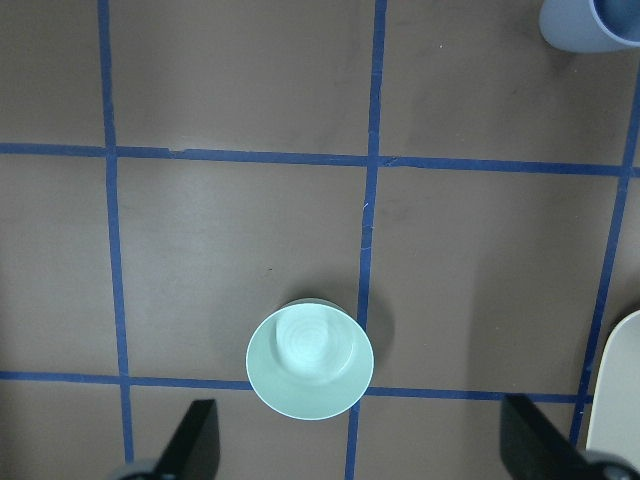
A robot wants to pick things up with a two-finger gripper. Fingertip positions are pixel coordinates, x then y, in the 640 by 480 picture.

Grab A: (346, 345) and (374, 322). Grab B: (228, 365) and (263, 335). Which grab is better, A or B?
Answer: A

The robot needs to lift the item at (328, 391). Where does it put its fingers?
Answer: [[344, 355], [381, 358]]

